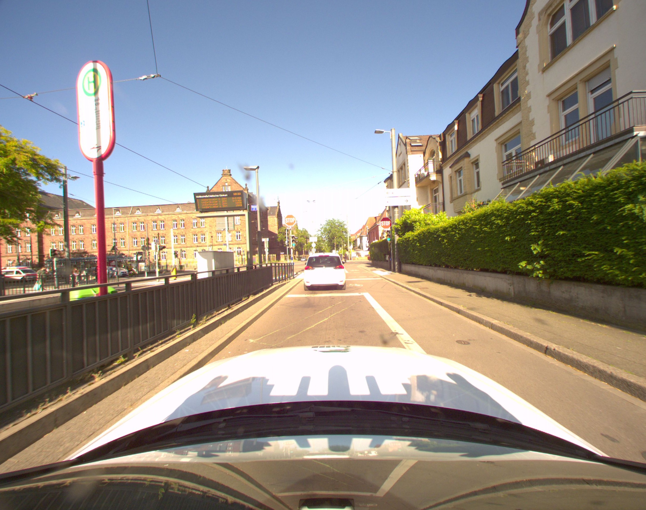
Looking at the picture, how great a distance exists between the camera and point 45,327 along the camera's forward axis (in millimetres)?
2138

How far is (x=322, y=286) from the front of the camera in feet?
36.1

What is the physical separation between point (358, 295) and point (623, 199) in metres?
6.69

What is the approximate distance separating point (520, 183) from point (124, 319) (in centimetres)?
1355

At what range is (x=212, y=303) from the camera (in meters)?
5.05

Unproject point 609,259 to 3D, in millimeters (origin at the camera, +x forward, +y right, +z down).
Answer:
(4024, 4700, 92)

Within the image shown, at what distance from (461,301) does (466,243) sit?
8.24 ft

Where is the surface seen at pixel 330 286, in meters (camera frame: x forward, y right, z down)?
(10.67, 0.13, 1.41)

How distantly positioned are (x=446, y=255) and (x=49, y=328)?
10602 mm

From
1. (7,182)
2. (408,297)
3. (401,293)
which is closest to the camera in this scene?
(408,297)

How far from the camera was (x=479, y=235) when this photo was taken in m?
7.45

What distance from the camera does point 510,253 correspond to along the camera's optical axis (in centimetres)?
629

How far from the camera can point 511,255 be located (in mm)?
6199

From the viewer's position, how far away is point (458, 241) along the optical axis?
340 inches

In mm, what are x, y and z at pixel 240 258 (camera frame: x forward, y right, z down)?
(55933, -20055, 1016)

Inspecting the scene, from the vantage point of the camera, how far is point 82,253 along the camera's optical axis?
5964 cm

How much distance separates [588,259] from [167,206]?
72.6 metres

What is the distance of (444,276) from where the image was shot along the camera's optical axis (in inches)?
404

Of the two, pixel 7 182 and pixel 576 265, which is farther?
pixel 7 182

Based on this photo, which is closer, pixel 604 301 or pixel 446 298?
pixel 604 301

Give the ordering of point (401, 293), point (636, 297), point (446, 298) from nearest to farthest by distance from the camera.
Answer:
point (636, 297), point (446, 298), point (401, 293)

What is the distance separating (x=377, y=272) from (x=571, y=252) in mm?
13921
